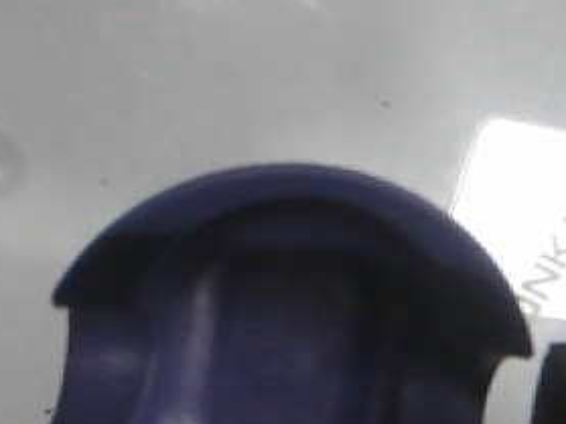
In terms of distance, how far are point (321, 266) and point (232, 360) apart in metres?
0.017

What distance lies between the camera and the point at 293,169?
11.2cm

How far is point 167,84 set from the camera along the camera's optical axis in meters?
0.165

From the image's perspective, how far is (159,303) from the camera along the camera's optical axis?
12.2 cm

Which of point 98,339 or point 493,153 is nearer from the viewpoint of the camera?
point 98,339

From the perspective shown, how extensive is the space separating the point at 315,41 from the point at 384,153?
23 mm

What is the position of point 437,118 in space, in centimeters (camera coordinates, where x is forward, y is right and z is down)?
(17.0, 2.6, -1.6)

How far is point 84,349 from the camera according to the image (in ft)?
0.398

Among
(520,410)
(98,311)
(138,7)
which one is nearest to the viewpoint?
(98,311)

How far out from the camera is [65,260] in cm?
17.6

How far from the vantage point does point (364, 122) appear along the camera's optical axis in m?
0.169

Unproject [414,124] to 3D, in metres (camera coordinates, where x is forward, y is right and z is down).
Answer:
(0.170, 0.022, -0.015)

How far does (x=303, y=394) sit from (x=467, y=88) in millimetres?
64

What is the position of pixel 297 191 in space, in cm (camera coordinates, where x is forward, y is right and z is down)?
(11.4, 0.2, -0.2)

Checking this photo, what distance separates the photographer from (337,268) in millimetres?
125

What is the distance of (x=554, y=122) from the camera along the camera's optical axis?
17.1cm

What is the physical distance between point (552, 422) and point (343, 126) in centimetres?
7.8

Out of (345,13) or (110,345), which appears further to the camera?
(345,13)

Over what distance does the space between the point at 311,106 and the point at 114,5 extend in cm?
3.7

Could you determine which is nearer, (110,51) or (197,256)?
(197,256)

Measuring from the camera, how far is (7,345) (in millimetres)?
181

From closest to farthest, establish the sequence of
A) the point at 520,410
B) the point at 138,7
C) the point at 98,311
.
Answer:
the point at 98,311 < the point at 138,7 < the point at 520,410
